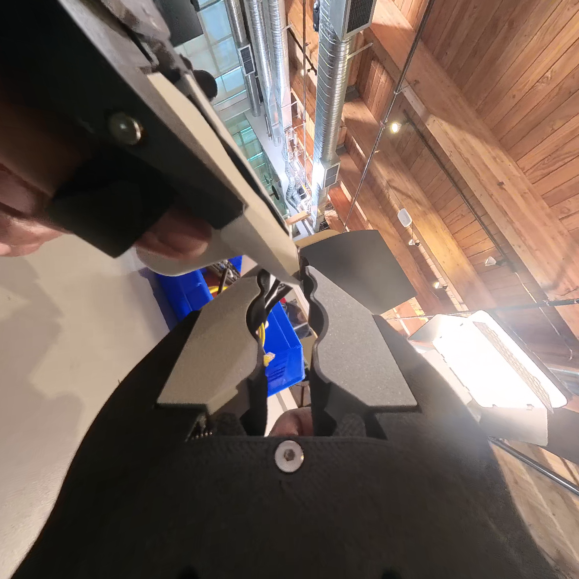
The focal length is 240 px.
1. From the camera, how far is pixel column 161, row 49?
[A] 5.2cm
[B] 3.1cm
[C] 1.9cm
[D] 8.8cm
[D]
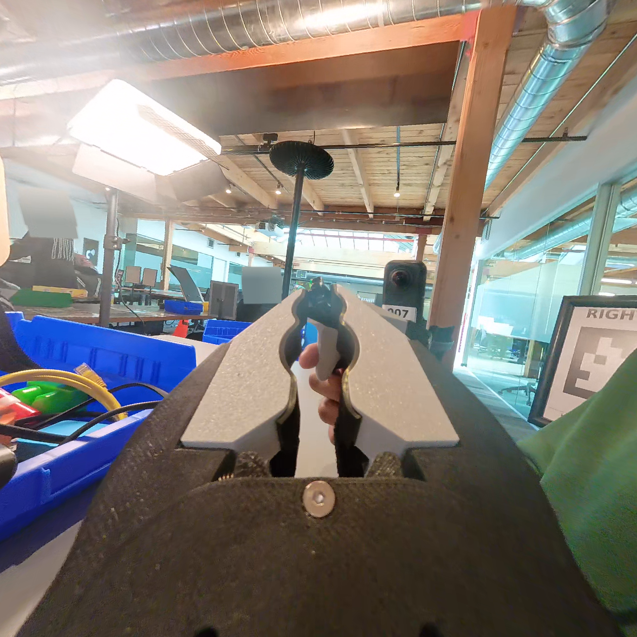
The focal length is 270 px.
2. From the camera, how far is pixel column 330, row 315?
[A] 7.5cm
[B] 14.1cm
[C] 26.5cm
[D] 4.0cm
[B]
